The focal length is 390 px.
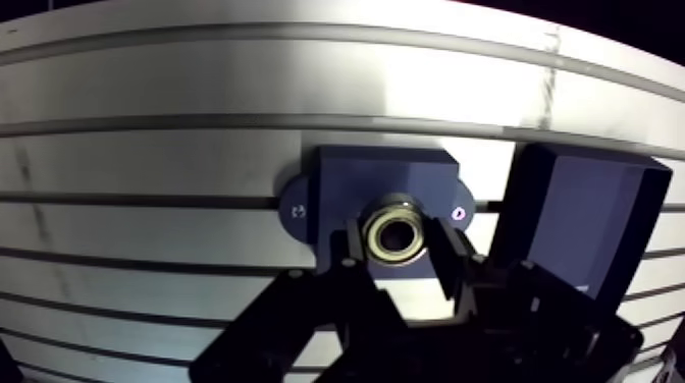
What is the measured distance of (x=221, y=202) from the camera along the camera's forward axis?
235mm

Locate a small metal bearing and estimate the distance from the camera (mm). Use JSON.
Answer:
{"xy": [396, 234], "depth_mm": 187}

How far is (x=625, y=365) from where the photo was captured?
0.084 m

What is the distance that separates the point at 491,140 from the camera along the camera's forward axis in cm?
22.1

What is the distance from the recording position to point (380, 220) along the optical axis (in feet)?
0.598

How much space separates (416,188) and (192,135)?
0.128m

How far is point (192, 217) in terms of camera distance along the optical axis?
0.764 feet

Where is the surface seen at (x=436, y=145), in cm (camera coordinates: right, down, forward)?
(6.3, -2.9, 22.1)

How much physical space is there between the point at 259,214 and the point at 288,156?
1.63 inches

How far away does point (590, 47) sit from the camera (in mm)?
197

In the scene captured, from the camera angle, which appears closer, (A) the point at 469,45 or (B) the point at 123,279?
(A) the point at 469,45

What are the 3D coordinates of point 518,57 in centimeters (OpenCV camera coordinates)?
(11.5, -8.3, 20.5)

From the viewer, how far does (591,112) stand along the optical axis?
0.216 m

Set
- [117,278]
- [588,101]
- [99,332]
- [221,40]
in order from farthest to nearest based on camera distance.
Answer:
[99,332], [117,278], [588,101], [221,40]

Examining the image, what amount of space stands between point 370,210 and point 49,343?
0.327 metres

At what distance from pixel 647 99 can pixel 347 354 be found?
0.283 m

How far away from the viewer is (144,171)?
21.8 centimetres

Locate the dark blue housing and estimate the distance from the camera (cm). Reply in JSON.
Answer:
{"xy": [379, 181], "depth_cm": 20.3}
